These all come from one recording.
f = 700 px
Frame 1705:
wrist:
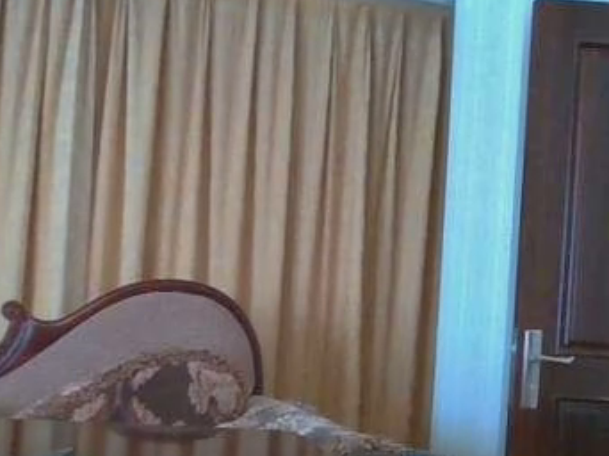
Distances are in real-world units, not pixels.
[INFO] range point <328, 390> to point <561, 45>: 5.1 feet
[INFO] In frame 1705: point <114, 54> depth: 9.1 feet
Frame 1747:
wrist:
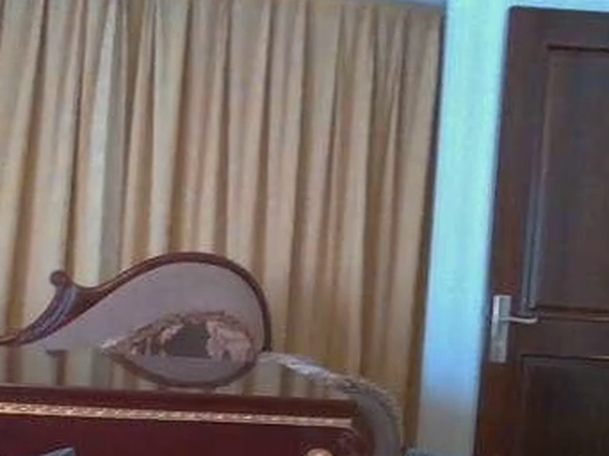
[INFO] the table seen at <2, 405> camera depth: 3.0 feet
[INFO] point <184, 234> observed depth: 10.4 feet
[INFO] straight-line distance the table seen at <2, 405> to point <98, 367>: 0.8 feet
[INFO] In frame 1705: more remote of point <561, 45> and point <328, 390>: point <328, 390>
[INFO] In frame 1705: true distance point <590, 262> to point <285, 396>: 4.2 feet
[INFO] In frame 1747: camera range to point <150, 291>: 8.3 feet
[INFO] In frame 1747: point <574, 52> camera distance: 8.7 feet
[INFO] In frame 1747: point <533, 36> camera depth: 8.6 feet
